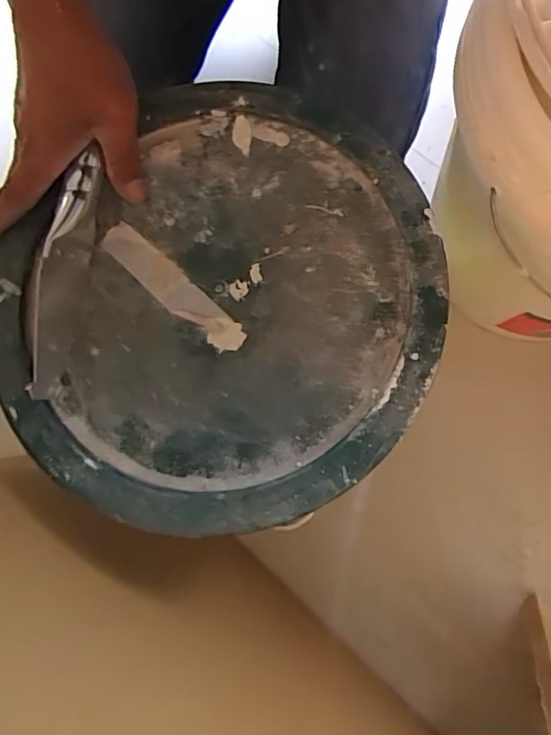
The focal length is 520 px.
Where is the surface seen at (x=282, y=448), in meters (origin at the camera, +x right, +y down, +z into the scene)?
(0.006, 0.047, 0.342)

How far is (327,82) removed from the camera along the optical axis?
0.492 metres

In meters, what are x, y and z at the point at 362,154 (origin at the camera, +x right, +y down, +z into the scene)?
(0.061, -0.149, 0.337)

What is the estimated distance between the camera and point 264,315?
354 millimetres

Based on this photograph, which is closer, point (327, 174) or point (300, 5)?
point (327, 174)

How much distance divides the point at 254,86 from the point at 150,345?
0.199 meters

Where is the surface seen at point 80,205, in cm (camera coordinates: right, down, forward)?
(-13.0, -11.2, 35.0)

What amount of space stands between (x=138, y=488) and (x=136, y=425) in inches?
1.54

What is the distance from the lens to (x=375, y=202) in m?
0.345

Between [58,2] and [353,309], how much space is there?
264mm

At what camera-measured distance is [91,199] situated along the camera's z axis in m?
0.350

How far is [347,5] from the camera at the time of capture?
1.486 feet

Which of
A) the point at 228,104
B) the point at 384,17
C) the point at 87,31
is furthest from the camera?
the point at 384,17

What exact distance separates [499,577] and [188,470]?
17.56 inches

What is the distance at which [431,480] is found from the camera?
0.657 m

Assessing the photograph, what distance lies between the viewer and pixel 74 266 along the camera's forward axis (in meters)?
0.390

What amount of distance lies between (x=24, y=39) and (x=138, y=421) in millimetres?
250

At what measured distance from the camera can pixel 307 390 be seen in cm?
34.5

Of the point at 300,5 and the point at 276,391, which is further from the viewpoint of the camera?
the point at 300,5

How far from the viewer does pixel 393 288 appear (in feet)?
1.115

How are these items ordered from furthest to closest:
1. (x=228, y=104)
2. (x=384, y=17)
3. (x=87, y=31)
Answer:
(x=384, y=17) → (x=228, y=104) → (x=87, y=31)

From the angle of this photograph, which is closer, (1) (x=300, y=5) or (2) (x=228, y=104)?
(2) (x=228, y=104)

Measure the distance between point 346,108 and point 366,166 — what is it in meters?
0.200
